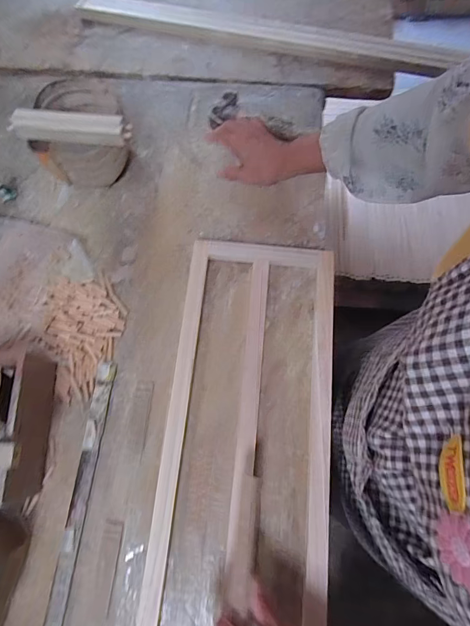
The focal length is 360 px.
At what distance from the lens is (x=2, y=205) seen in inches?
24.89

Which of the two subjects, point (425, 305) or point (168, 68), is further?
point (168, 68)

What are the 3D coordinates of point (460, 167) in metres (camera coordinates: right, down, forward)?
(0.237, -0.156, 0.396)

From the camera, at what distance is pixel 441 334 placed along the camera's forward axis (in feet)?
0.817

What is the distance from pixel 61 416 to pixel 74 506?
12.2 cm

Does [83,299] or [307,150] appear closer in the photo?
[307,150]

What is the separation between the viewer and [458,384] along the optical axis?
24.3 centimetres

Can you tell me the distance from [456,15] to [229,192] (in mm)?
2087

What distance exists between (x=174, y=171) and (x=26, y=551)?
619 millimetres

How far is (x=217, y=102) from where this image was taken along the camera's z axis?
679 mm

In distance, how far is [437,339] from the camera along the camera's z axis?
25.0cm

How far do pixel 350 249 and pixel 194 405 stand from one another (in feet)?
2.763

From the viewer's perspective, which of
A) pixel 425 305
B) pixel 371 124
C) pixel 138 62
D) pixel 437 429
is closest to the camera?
pixel 437 429

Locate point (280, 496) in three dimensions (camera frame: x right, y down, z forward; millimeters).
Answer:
(58, 245, 495)

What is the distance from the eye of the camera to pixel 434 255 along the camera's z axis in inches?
46.31

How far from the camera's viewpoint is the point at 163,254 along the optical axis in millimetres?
604

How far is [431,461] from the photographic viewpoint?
25.8 cm

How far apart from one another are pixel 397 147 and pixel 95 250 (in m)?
0.472

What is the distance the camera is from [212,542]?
0.475 m

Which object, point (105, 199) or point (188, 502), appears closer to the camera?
point (188, 502)

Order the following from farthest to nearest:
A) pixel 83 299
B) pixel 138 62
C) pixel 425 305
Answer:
pixel 138 62
pixel 83 299
pixel 425 305

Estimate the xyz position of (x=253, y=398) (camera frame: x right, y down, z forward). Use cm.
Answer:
(2.3, 12.4, 53.2)

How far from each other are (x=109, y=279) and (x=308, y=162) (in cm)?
35.6
